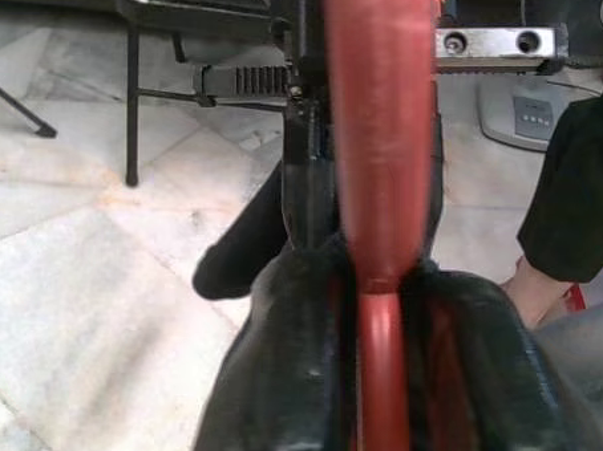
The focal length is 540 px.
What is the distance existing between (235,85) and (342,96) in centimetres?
11.0

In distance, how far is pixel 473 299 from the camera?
3.04 inches

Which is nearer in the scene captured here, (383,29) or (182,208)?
(383,29)

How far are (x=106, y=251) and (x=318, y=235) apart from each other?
0.93 metres

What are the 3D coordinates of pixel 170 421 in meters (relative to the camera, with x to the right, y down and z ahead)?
(-0.201, 0.302, 0.837)

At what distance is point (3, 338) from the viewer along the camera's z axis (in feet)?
2.94

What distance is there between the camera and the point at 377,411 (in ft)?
0.28

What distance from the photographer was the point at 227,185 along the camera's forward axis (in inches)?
44.84

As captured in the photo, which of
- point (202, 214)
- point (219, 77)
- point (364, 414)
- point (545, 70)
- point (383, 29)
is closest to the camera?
point (383, 29)

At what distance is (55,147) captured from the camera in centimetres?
115.1

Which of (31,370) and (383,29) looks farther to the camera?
(31,370)

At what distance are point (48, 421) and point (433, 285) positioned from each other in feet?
2.91

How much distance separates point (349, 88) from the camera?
70 millimetres

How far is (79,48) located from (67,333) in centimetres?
78.4

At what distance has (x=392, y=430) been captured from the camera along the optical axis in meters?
0.09

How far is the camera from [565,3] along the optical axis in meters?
1.10

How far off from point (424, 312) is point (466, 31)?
8.8cm

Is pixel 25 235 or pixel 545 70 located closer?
pixel 545 70

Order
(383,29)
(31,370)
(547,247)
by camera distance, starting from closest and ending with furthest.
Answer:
(383,29) → (547,247) → (31,370)

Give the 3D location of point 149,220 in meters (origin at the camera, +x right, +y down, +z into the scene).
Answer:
(-0.295, -0.009, 1.061)

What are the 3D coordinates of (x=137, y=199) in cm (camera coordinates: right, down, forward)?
(-32.7, -5.2, 108.9)

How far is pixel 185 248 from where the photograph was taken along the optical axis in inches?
40.58

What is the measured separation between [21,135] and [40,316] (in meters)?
0.45
